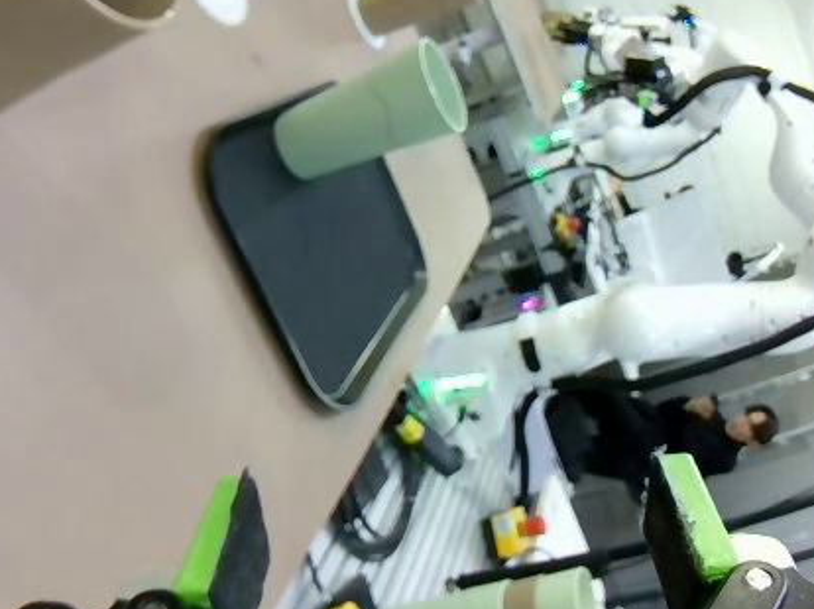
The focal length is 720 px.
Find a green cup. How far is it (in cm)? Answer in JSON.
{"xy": [370, 109], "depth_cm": 59.0}
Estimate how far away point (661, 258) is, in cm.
259.9
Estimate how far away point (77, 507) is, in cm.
33.3
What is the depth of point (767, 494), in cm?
356.5
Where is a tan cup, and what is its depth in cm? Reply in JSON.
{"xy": [18, 0], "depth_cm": 23.0}
